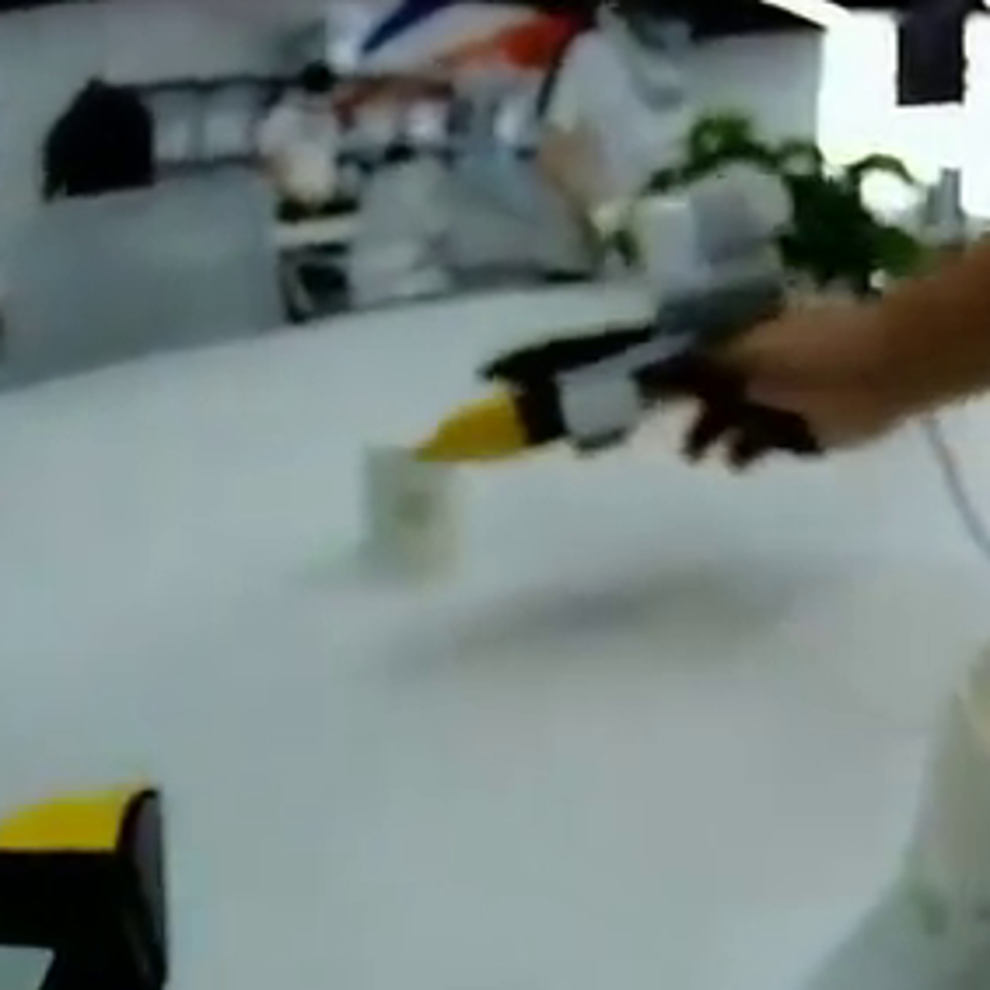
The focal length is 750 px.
If the green plant is dragged toward the white paper cup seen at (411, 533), which side of the green plant leads, right or left?
A) right
B) left
Answer: B) left
If the green plant rolls and bumps the white paper cup, does the white paper cup get pushed left or right as the camera sees it?
A) right
B) left
Answer: B) left
Trimming the image from the top edge downward, which of the green plant or the white paper cup stays visible longer?
A) the white paper cup
B) the green plant
Answer: A) the white paper cup
Printing this photo line by line beginning at the top, would the white paper cup start printing earlier than the green plant?
A) no
B) yes
Answer: A) no
